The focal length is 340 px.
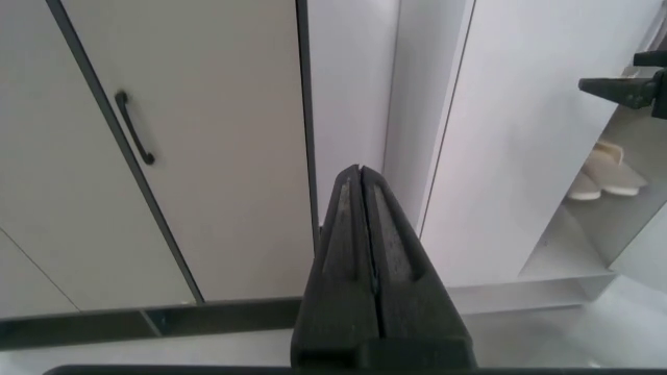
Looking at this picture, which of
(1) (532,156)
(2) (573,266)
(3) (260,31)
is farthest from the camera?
(2) (573,266)

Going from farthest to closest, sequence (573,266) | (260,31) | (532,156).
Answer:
(573,266) → (532,156) → (260,31)

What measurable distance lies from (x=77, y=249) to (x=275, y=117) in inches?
14.62

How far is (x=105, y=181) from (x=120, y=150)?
0.180ft

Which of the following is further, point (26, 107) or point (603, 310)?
point (603, 310)

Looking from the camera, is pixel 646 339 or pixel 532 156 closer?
pixel 532 156

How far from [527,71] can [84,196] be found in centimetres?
55.3

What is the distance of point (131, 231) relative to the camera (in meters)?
0.482

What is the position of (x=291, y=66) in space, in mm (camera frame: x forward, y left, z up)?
(350, 43, 131)

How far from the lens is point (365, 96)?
2.033ft

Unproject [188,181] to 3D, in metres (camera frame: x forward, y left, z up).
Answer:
(0.434, 0.186, 0.014)

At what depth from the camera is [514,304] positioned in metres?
0.713

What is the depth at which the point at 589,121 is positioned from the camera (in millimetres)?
419

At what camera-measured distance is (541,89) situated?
38.2 centimetres

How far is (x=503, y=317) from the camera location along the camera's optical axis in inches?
28.36

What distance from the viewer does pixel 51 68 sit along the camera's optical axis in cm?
33.3

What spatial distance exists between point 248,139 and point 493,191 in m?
0.344

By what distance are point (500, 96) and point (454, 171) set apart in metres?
0.109

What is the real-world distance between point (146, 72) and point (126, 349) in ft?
1.915

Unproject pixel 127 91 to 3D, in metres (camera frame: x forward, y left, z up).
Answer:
(0.355, 0.217, 0.108)

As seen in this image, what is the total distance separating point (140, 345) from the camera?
2.210 ft

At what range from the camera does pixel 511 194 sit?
0.490 metres
